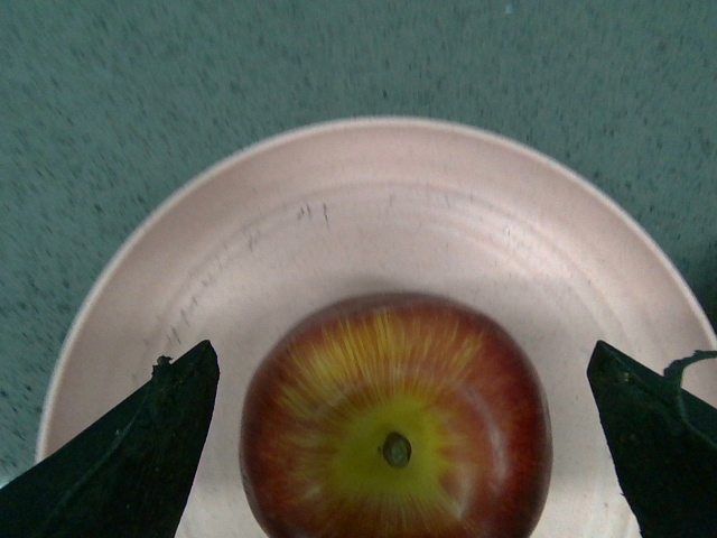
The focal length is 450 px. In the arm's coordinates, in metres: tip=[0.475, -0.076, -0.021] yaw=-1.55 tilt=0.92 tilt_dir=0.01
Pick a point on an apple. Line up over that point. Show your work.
Apple: at (394, 420)
Going straight down, the gripper lands at: (403, 356)
Offset right in the picture ≈ -0.003 m
Offset up in the picture ≈ -0.014 m
Picture right, in the arm's axes = (cos(yaw), sin(yaw)) = (cos(-1.55), sin(-1.55)) = (0.021, -1.000)
Picture up, in the arm's axes = (-sin(yaw), cos(yaw)) = (1.000, 0.021)
Move = offset right * picture right + offset up * picture up = -0.003 * (0.021, -1.000) + (-0.014) * (1.000, 0.021) = (-0.014, 0.003) m
New position = tip + move = (0.475, -0.076) + (-0.014, 0.003) = (0.461, -0.073) m
Length of the move = sqrt((-0.014)^2 + 0.003^2) = 0.014 m
Already lined up (within 0.02 m)? 0.014 < 0.02, so yes
